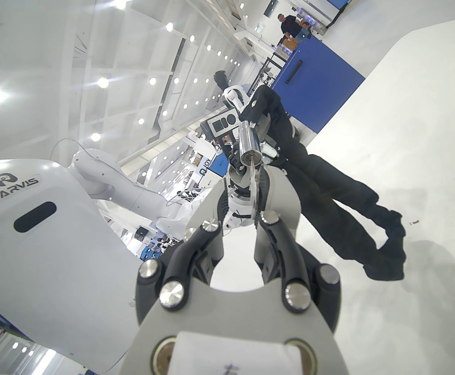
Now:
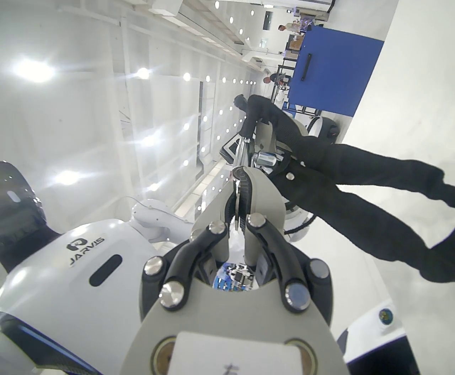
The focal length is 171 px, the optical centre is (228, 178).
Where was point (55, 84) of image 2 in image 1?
out of view
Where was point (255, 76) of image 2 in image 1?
[241, 58]
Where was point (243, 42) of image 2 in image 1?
[240, 18]
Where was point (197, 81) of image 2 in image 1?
[179, 36]
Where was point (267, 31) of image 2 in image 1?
[266, 18]
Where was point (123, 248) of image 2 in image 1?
[59, 196]
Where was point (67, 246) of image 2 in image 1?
out of view
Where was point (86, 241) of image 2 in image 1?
[15, 178]
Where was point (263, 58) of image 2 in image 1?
[255, 44]
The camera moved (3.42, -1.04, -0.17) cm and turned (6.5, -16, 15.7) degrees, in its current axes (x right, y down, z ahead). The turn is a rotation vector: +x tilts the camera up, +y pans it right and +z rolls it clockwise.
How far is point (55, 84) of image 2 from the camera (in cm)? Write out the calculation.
Match in image 1: out of view, so can't triangulate
Estimated depth: about 210.0 cm
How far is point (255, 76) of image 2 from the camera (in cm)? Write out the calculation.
Match in image 1: (241, 58)
Lens distortion: small
Without the rotation = (241, 58) rotated by (-6.5, 16, -15.7) degrees = (258, 76)
Shift in x = 258 - 255 = 3 px, too small to triangulate
Estimated depth: about 581.4 cm
